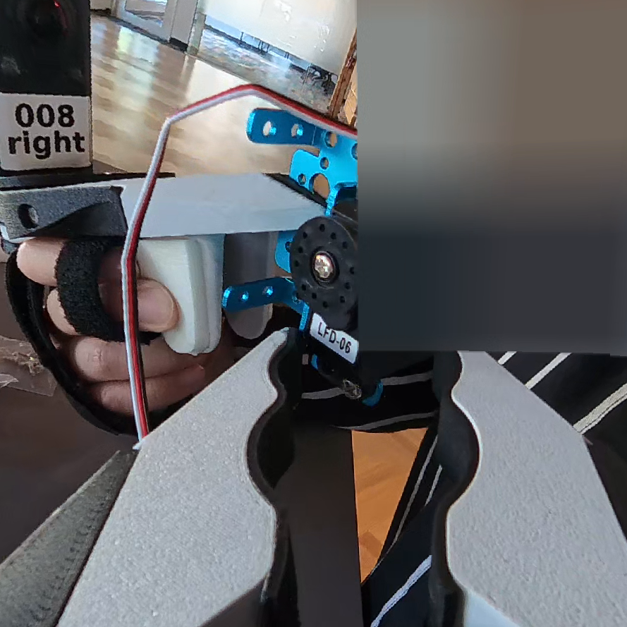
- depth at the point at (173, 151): 177.0 in
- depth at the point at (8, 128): 9.8 in
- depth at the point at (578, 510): 2.9 in
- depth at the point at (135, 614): 2.6 in
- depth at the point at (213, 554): 2.9 in
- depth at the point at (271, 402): 4.1 in
